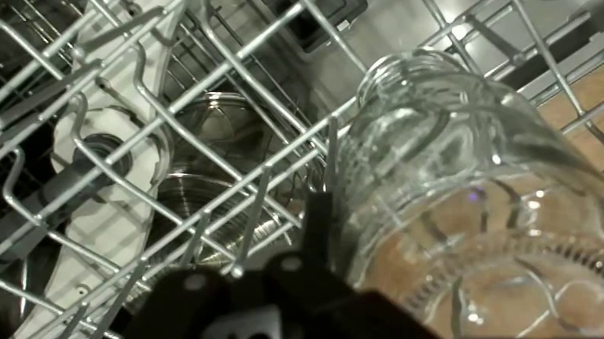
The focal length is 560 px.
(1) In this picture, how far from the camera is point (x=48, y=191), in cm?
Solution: 29.8 cm
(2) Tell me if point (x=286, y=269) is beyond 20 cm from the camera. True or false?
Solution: false
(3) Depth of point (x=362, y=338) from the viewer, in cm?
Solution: 8.8 cm
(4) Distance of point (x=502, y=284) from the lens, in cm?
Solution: 12.6 cm
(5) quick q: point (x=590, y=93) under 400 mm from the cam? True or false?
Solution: false
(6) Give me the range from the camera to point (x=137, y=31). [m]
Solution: 0.281 m
